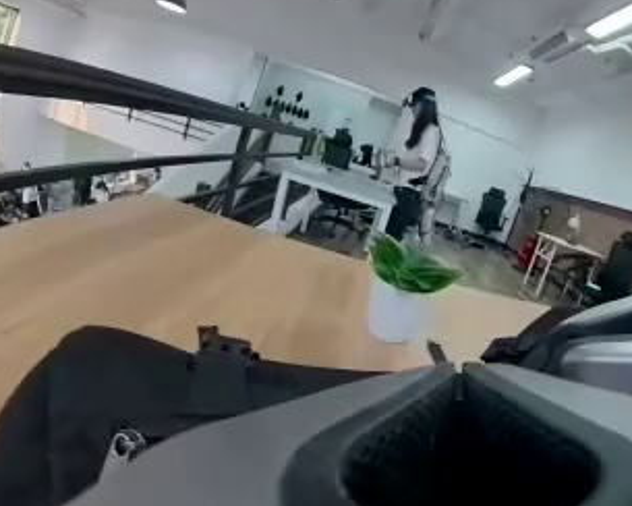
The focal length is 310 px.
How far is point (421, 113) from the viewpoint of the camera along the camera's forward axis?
6.852ft

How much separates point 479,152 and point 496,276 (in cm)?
271.1

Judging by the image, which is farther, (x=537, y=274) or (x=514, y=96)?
(x=514, y=96)

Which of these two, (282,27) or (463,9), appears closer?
(463,9)

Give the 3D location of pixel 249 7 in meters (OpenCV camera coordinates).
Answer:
(-1.611, -4.413, 5.174)

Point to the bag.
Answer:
[81,405]

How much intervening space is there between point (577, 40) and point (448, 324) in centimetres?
323.8

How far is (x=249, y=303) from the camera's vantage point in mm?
507

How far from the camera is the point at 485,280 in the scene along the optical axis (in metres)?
3.27

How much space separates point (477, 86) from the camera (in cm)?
467.9

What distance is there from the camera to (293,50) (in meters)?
5.44

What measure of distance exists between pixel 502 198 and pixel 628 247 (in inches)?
115.23

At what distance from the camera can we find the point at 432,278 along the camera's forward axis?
0.43 m

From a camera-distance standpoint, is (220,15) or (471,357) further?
(220,15)

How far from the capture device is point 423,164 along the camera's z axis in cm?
214.4

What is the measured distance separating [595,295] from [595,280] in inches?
16.86

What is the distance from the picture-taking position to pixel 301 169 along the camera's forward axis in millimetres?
2271

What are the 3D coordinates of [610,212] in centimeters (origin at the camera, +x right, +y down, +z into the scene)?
(341.6, -41.7, 256.1)
